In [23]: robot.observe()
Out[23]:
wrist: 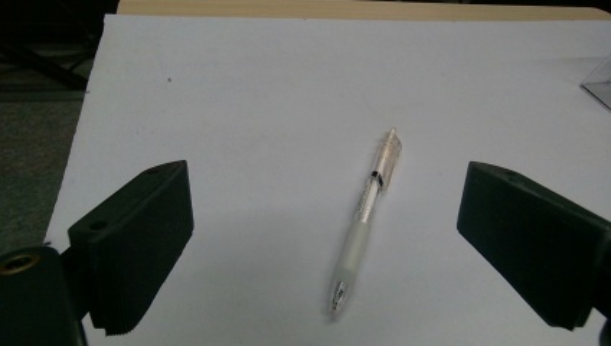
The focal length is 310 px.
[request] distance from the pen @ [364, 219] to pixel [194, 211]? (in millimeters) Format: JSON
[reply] {"result_mm": 103}
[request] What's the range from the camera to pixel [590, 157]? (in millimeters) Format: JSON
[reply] {"result_mm": 270}
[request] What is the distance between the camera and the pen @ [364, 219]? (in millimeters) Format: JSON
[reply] {"result_mm": 196}
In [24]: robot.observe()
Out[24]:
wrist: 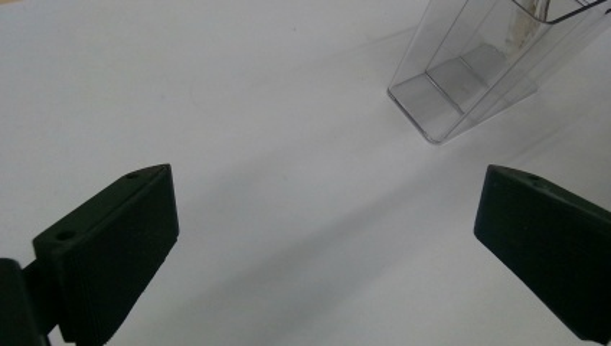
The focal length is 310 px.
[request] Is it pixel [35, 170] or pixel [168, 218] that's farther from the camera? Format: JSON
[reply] {"result": "pixel [35, 170]"}
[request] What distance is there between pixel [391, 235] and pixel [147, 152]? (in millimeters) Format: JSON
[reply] {"result_mm": 161}
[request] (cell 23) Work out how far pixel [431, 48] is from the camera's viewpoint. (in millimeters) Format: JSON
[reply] {"result_mm": 350}
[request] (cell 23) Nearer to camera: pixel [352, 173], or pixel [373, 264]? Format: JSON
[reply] {"result": "pixel [373, 264]"}
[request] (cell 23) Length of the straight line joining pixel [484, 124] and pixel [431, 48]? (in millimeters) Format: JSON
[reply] {"result_mm": 123}
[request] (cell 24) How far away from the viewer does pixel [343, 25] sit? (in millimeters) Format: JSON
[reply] {"result_mm": 273}
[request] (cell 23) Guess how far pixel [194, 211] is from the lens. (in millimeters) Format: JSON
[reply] {"result_mm": 188}
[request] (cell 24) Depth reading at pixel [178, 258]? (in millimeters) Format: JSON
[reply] {"result_mm": 170}
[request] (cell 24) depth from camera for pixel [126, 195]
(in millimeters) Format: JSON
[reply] {"result_mm": 74}
